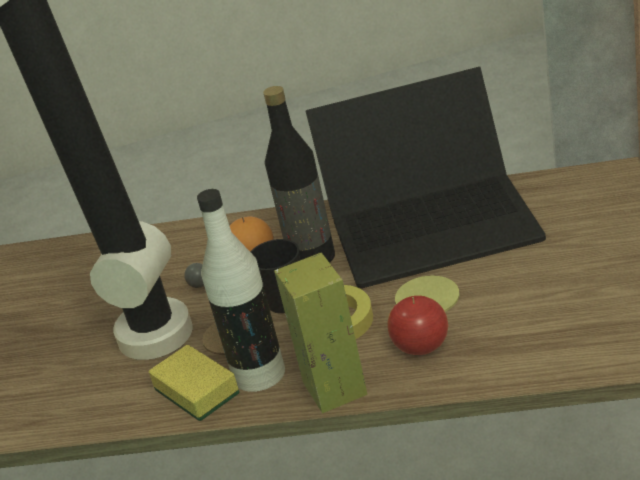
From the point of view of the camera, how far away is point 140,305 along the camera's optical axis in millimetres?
1652

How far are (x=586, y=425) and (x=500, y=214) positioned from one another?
31.96 inches

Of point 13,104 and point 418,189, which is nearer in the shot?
point 418,189

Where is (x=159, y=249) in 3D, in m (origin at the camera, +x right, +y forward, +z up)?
(-0.233, 1.646, -0.014)

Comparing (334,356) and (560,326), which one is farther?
(560,326)

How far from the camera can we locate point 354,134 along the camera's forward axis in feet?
6.18

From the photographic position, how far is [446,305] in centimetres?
165.0

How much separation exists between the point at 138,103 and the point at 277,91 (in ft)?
7.54

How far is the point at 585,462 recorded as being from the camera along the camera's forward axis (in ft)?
7.67

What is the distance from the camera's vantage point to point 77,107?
1492 millimetres

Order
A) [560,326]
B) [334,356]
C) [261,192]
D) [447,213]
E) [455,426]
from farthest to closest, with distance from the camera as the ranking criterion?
[261,192] > [455,426] > [447,213] > [560,326] > [334,356]

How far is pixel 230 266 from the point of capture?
1.47 meters

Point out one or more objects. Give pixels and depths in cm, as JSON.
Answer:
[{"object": "sponge", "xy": [194, 382], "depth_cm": 156.0}, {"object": "laptop", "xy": [418, 178], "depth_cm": 189.3}]

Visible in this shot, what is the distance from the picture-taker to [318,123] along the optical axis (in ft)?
6.17

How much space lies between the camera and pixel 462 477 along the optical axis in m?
2.37

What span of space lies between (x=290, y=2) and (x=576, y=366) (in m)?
2.55

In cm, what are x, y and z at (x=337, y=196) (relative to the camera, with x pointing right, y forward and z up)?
(2.9, 188.7, 7.2)

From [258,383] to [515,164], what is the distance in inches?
76.78
